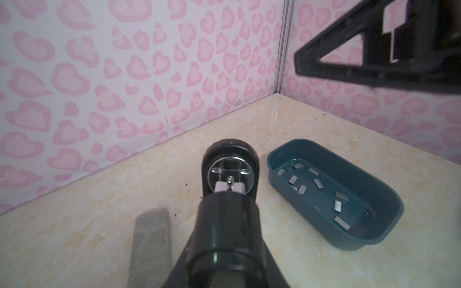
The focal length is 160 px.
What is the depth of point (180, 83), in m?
0.567
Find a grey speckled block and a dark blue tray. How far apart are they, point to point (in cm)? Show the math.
Grey speckled block: at (151, 262), depth: about 28.0 cm
Dark blue tray: at (372, 212), depth: about 34.6 cm
Offset in the image plane: about 44.8 cm
Depth offset = 34.6 - 28.0 = 6.6 cm
Straight-line distance = sqrt(offset in the image plane^2 + depth offset^2) = sqrt(44.8^2 + 6.6^2) = 45.3 cm
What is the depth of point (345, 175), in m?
0.387
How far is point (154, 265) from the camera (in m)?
0.277
